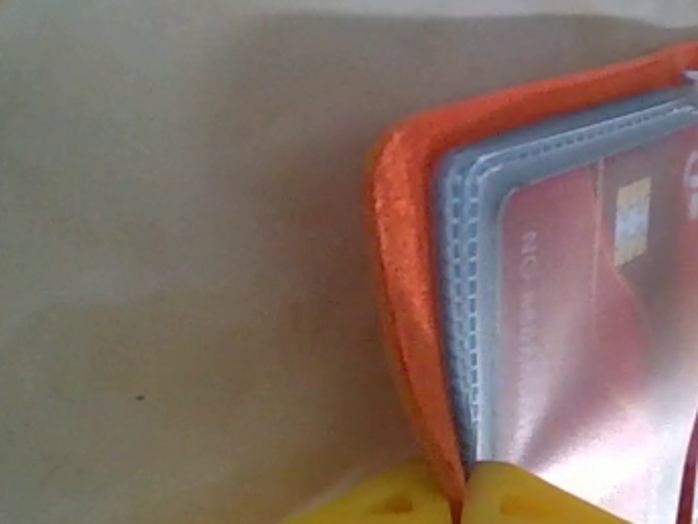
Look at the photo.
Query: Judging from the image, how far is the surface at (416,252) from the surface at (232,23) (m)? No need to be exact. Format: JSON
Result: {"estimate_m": 0.03}
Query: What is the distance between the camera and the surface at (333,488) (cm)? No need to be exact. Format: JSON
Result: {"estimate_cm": 10}
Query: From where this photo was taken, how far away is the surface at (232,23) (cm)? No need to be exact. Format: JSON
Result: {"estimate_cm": 8}
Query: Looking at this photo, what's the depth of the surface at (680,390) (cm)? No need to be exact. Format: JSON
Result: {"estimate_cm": 13}
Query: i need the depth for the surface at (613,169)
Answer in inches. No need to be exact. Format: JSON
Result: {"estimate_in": 4}
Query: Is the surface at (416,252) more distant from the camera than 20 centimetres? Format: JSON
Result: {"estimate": false}
